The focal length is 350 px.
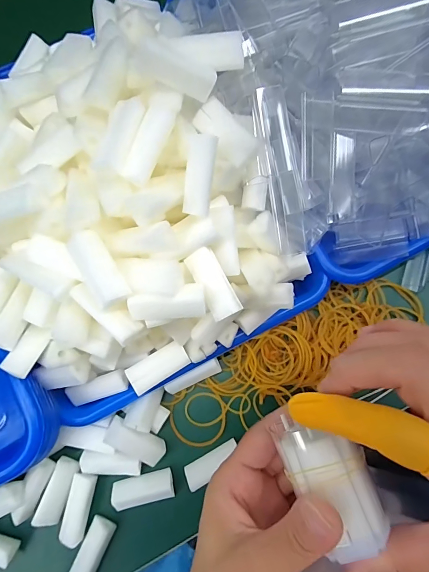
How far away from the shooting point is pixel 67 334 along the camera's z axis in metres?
0.21

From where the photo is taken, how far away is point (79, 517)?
10.25 inches

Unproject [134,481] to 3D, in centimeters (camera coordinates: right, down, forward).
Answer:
(-6.2, 15.1, 26.9)

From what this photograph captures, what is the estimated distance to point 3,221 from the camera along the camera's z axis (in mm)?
224

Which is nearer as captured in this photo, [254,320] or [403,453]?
[403,453]

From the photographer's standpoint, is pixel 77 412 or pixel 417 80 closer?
pixel 417 80

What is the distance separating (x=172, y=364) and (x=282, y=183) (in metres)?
0.15

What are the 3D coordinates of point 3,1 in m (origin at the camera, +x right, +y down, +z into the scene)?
(-0.773, -1.042, 1.277)

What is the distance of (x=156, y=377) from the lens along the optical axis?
0.25 metres

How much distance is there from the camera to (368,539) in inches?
6.27

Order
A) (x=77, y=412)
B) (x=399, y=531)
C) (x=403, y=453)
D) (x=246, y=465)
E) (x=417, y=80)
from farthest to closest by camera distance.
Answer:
(x=77, y=412) → (x=417, y=80) → (x=246, y=465) → (x=399, y=531) → (x=403, y=453)

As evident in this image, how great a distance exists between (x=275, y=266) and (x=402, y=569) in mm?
169

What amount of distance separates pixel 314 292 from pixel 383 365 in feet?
0.44

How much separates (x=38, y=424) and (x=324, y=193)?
252mm

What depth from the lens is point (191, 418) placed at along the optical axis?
11.19 inches

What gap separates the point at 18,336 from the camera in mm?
227

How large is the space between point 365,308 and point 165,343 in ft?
0.55

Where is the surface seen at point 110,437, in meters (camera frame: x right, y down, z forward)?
(-0.077, 0.112, 0.259)

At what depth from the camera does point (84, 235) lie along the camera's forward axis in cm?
20.5

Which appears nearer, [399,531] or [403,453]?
[403,453]

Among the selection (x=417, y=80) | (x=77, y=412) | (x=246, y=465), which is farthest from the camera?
(x=77, y=412)

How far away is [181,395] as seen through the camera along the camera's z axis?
11.30 inches

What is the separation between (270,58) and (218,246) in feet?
0.46
